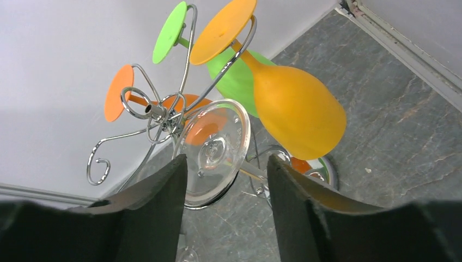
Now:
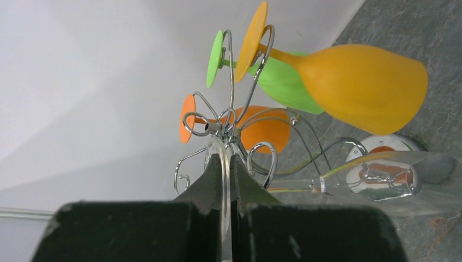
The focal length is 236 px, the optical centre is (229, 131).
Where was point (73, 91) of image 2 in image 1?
out of view
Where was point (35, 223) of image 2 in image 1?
out of view
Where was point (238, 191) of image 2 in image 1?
on the gripper
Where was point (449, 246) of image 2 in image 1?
hidden
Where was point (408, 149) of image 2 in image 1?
[322, 165]
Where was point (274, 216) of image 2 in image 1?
on the gripper
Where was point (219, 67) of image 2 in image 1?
[174, 44]
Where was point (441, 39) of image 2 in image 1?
[367, 80]
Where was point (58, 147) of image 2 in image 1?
out of view
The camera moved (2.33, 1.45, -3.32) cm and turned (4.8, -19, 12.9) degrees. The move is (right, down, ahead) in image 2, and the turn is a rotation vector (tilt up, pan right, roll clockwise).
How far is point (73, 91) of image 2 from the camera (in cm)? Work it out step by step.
In image 1: out of view, so can't triangulate
Depth: about 61.4 cm
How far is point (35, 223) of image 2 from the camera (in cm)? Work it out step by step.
In image 1: out of view, so can't triangulate
Depth: about 88.7 cm
